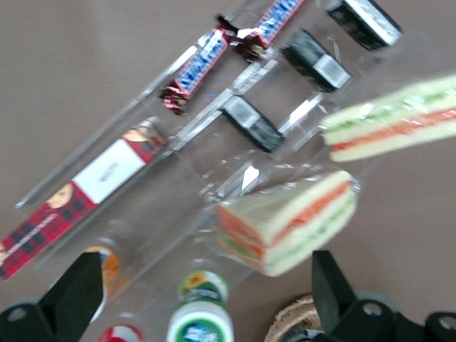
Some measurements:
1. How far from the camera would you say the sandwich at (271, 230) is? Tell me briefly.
The camera sees the sandwich at (271, 230) at a depth of 0.279 m.
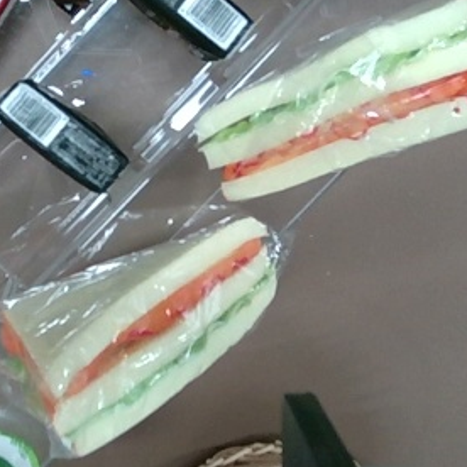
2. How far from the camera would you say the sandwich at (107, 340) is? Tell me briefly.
The camera sees the sandwich at (107, 340) at a depth of 0.256 m.
